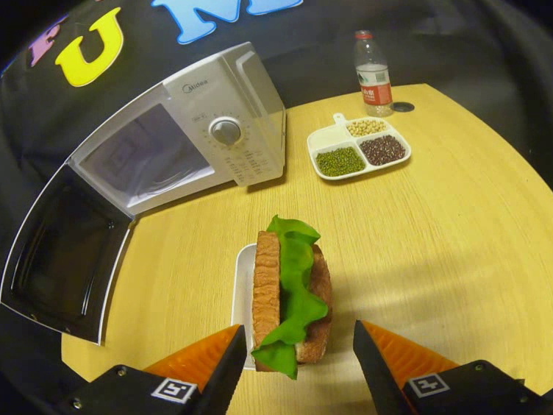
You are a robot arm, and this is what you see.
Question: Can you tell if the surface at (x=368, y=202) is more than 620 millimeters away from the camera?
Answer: Nope.

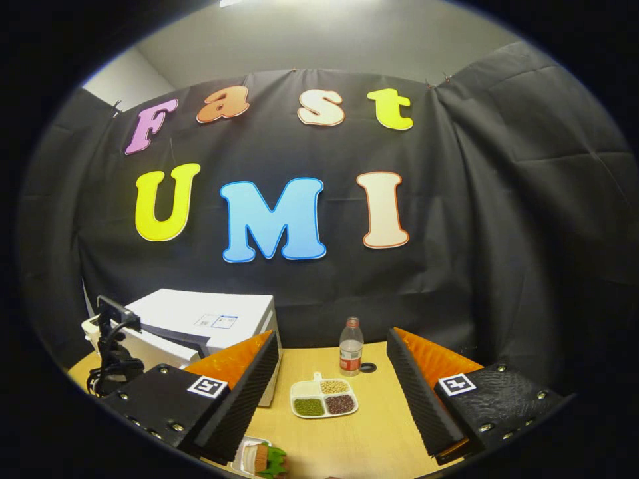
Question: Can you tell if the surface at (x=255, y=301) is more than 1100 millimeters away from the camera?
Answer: Nope.

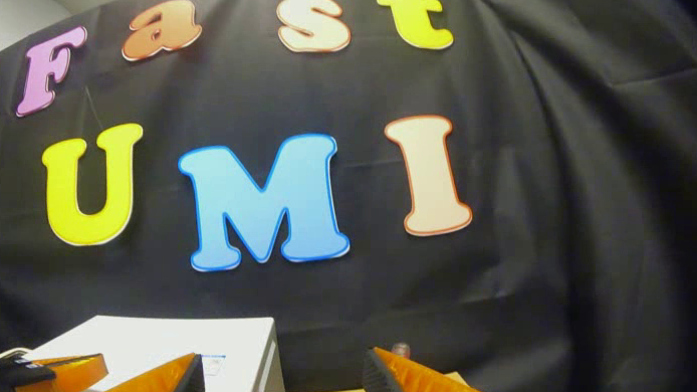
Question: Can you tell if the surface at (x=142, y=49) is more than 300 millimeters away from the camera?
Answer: Yep.

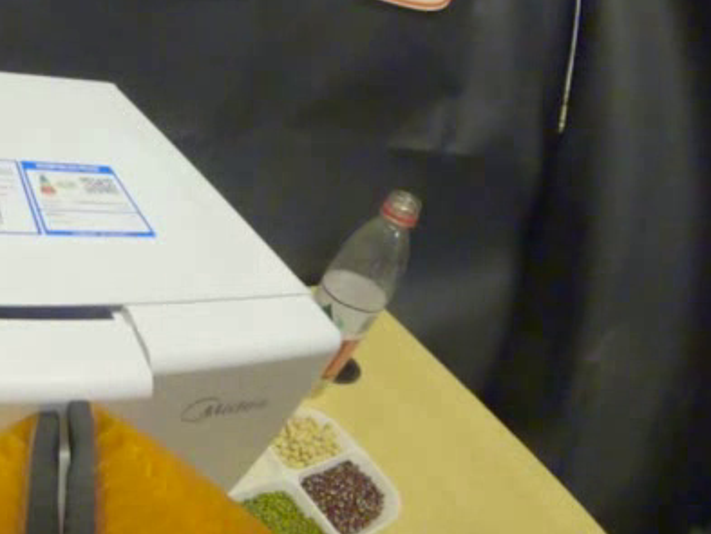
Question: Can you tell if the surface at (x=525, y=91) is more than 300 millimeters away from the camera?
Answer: Yep.

